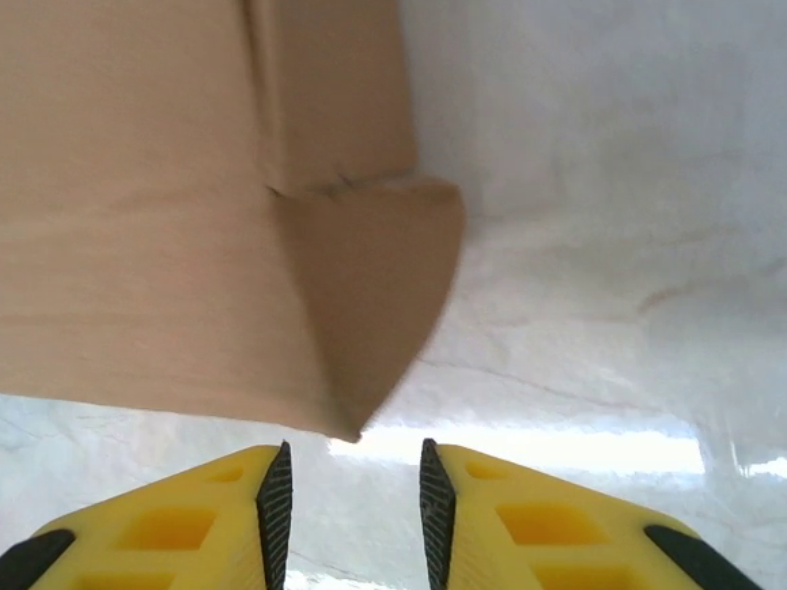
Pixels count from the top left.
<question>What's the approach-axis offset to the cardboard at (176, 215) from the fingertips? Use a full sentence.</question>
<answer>Along where the gripper points, the separation between its tips and the cardboard is 2.6cm.</answer>
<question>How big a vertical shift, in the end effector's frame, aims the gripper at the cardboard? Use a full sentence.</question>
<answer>The gripper's vertical error to the cardboard, expressed in its own frame, is 3.8cm up.</answer>
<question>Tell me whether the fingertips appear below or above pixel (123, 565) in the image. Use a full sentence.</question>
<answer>In the image, the fingertips are above pixel (123, 565).</answer>
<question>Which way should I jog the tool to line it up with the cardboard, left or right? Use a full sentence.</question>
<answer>In this image, the cardboard sits on the gripper's left.</answer>
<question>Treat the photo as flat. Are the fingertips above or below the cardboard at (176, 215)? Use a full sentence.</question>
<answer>The fingertips appear below the cardboard at (176, 215) in the photo.</answer>
